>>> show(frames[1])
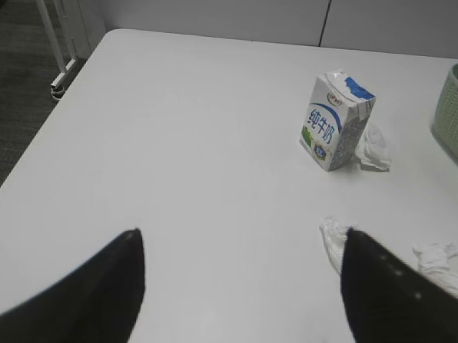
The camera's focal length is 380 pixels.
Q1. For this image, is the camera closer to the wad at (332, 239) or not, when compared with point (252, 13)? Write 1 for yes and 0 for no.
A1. 1

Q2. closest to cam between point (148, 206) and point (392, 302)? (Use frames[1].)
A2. point (392, 302)

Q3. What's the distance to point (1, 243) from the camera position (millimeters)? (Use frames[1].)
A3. 398mm

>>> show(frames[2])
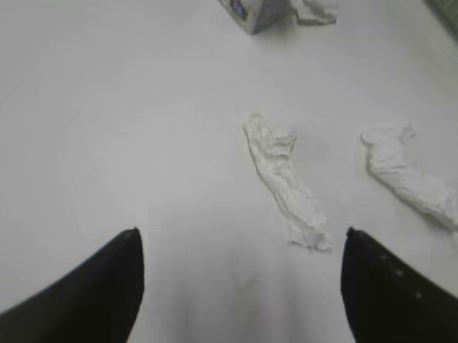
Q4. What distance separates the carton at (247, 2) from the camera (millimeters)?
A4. 300mm

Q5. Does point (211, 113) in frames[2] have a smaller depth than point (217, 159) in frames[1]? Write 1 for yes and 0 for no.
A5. 1

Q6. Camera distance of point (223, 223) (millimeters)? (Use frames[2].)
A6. 292mm

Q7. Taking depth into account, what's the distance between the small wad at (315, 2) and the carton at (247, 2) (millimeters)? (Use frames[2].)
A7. 69mm

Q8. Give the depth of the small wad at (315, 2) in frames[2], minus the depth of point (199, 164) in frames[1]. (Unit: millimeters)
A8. -157mm

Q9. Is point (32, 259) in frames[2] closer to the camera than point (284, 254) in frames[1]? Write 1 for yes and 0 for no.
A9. 1

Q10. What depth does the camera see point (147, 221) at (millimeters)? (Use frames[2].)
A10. 286mm

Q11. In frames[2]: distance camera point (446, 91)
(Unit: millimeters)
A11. 342mm

